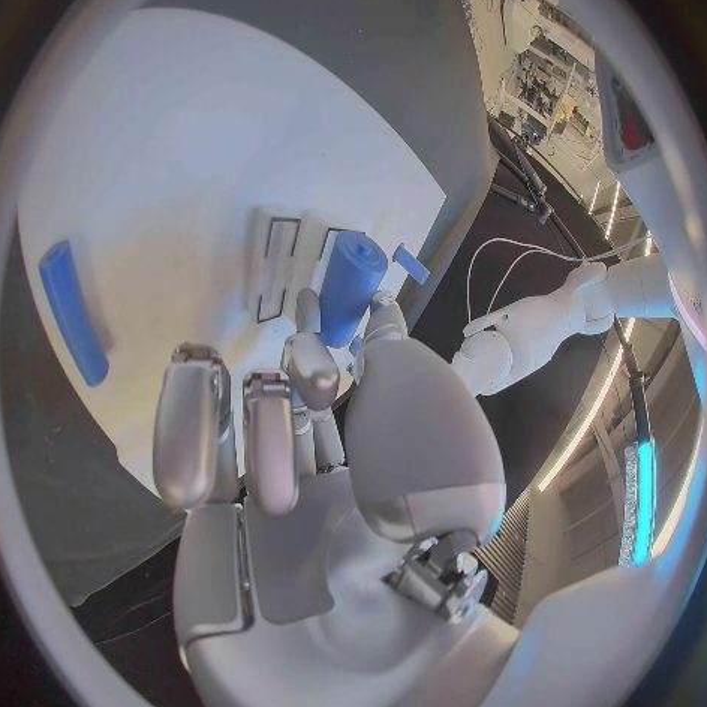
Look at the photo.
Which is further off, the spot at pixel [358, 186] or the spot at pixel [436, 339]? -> The spot at pixel [436, 339].
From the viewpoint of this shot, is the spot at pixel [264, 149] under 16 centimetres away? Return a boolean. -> True
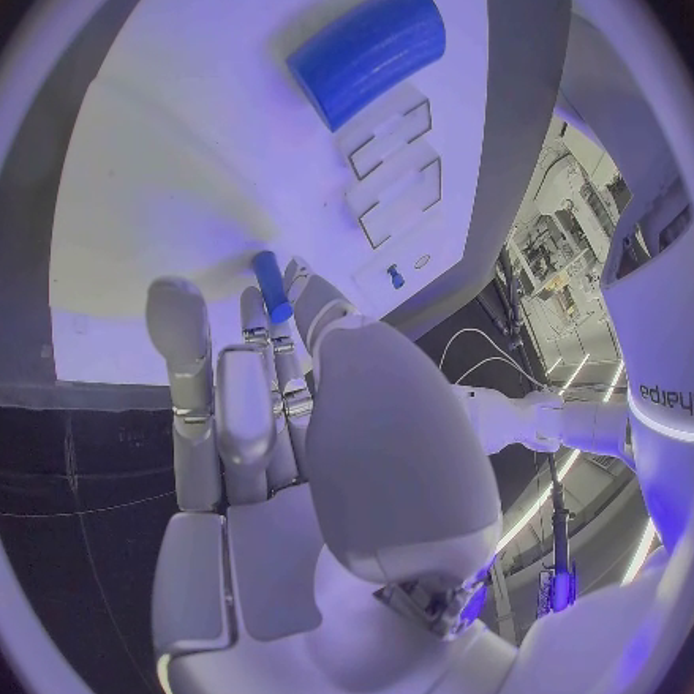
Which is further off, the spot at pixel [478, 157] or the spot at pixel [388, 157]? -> The spot at pixel [478, 157].
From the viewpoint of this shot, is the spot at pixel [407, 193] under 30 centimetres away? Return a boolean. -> True
